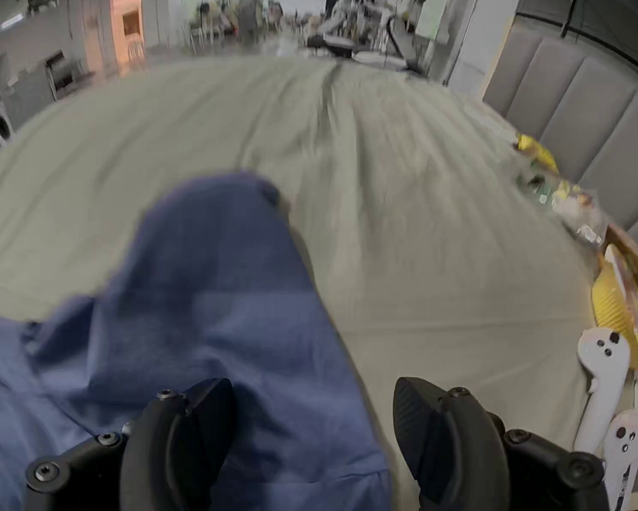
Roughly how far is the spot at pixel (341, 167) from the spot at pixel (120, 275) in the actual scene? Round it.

approximately 19 cm

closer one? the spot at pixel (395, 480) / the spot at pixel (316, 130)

the spot at pixel (395, 480)

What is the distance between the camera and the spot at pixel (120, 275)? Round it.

approximately 12 cm

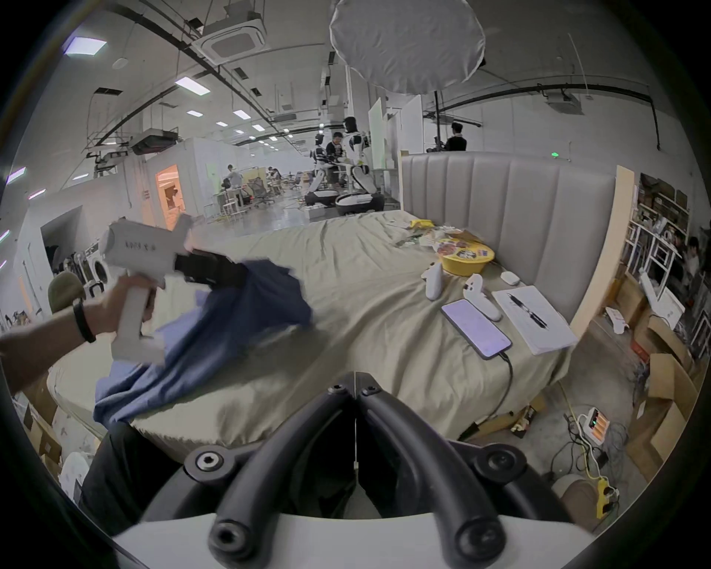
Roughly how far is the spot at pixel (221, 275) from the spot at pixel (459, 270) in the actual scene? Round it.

approximately 56 cm

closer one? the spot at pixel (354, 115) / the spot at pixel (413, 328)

the spot at pixel (413, 328)

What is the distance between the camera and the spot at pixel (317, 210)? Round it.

approximately 348 cm

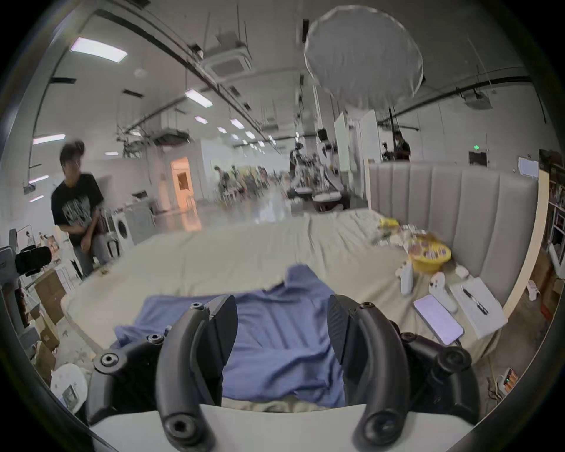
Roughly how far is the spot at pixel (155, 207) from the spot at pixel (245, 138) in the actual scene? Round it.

approximately 526 cm

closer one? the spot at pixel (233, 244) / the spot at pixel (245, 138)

the spot at pixel (233, 244)

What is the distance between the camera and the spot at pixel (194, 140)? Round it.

approximately 623 cm

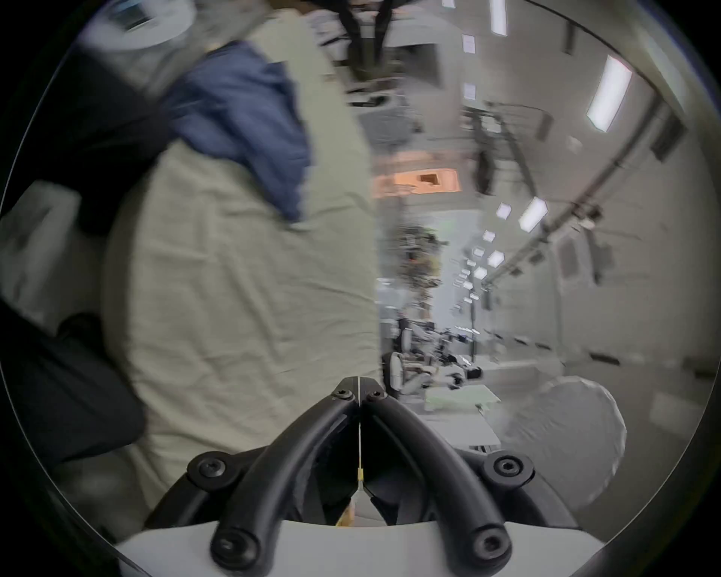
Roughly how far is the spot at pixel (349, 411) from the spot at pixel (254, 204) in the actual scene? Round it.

approximately 35 cm

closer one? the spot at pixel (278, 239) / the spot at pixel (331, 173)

the spot at pixel (278, 239)

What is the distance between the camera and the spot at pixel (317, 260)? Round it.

approximately 51 cm

